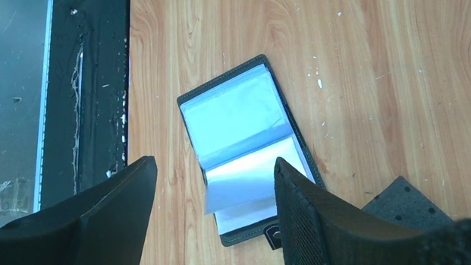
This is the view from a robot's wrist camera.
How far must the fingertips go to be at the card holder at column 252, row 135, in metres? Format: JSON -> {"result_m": 0.160}
